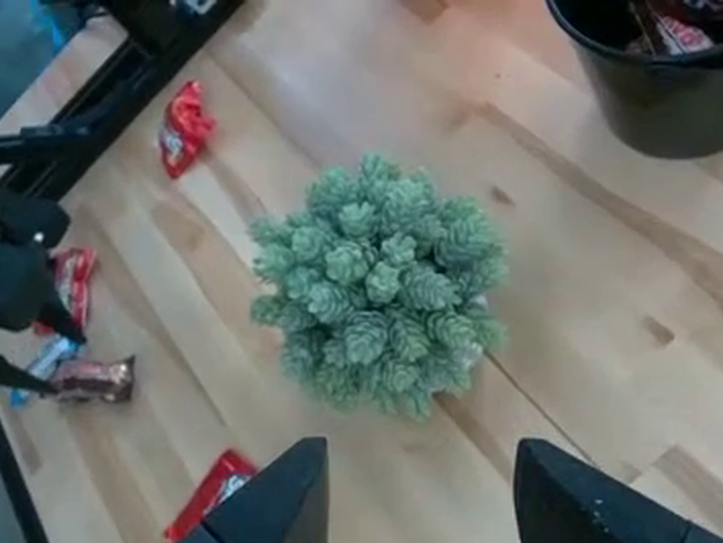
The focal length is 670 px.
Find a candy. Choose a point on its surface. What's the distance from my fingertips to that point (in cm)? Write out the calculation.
Where the fingertips would meet: at (441, 476), depth ≈ 10.9 cm
Candy: at (186, 125), depth ≈ 59.0 cm
Forward = object depth - fingertip depth = 59.0 - 10.9 = 48.1 cm
Right of the fingertips ≈ -18.0 cm
Down from the fingertips ≈ -23.0 cm
Straight-line distance = sqrt(forward^2 + right^2 + down^2) = sqrt(48.1^2 + (-18.0)^2 + (-23.0)^2) = 56.3 cm
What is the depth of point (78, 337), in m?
0.56
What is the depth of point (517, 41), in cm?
49.4
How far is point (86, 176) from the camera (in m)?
0.67
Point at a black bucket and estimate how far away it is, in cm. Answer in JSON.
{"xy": [687, 103], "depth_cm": 34.9}
